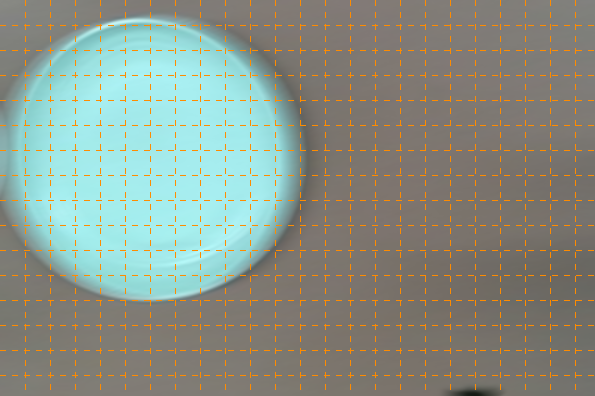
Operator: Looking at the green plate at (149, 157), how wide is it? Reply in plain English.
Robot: roughly 0.200 m
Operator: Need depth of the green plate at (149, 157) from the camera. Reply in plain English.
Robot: 0.563 m or so.
